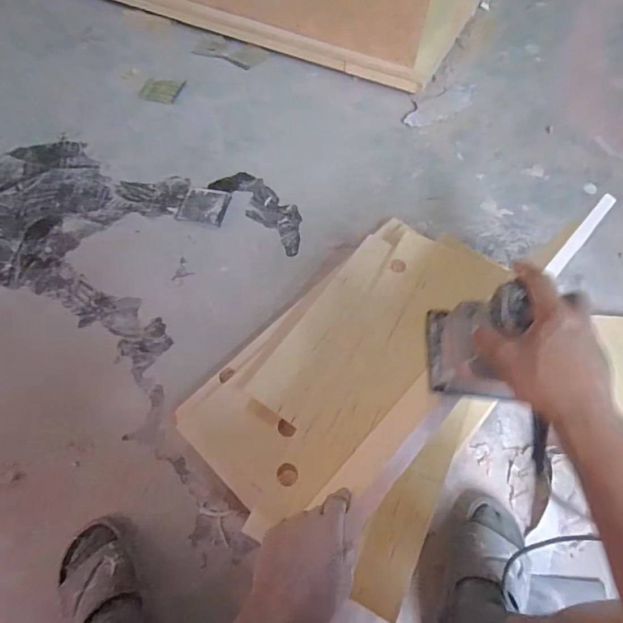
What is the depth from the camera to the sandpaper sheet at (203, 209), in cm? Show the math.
Edges: (182, 202), (226, 210)
Physical size parallel to the image plane: about 11.8 cm
Size in pixels = sqrt((226 - 182)^2 + (210 - 202)^2) = 45 px
Focal length: about 420 px
Depth = focal length * physical size / size in pixels = 420 * 11.8 / 45 = 110.1 cm
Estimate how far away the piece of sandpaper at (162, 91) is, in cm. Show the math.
Edges: (140, 89), (180, 93)
Physical size parallel to the image plane: about 12.8 cm
Size in pixels = sqrt((180 - 140)^2 + (93 - 89)^2) = 40 px
Depth = focal length * physical size / size in pixels = 420 * 12.8 / 40 = 134.4 cm
